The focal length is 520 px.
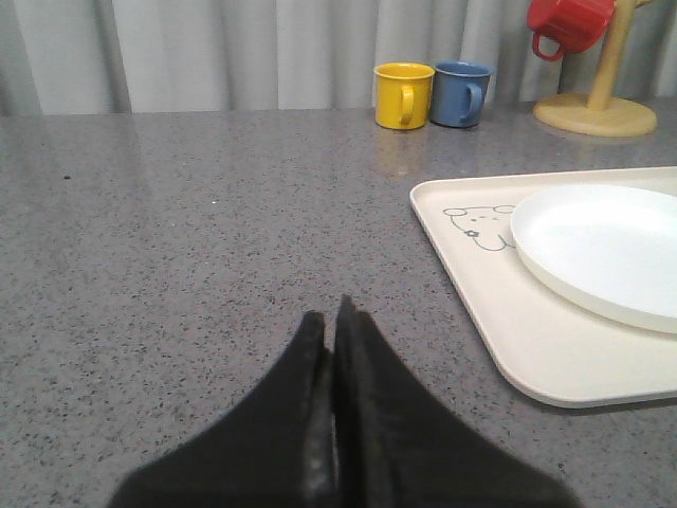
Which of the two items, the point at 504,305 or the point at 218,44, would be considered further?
the point at 218,44

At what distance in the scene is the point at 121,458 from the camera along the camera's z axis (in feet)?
0.836

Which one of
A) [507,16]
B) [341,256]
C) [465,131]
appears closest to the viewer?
[341,256]

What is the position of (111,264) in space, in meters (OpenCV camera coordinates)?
(-0.175, 0.026, 0.402)

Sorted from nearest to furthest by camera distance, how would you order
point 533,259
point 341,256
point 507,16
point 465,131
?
point 533,259 < point 341,256 < point 465,131 < point 507,16

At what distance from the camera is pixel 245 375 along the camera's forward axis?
30.1 cm

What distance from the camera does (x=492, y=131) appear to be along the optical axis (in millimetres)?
670

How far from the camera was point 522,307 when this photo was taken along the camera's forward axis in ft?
1.167

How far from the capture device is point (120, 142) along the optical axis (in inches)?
24.73

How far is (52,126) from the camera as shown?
2.218ft

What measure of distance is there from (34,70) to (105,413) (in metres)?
0.576

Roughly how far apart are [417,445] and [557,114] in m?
0.699

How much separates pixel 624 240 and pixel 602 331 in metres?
0.129

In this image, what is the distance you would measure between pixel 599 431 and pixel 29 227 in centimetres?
45.2

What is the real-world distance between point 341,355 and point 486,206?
39.7 centimetres

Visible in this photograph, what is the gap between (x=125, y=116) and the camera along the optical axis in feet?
2.338

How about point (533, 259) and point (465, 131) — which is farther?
point (465, 131)

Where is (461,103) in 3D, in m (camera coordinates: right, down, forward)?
(0.154, -0.160, 0.656)

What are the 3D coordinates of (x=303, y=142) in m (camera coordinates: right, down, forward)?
(-0.045, -0.108, 0.637)

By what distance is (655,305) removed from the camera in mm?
357

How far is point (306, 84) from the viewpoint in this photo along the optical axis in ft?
2.418

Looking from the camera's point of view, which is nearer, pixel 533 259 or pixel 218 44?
pixel 533 259

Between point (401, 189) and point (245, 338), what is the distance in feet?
0.822
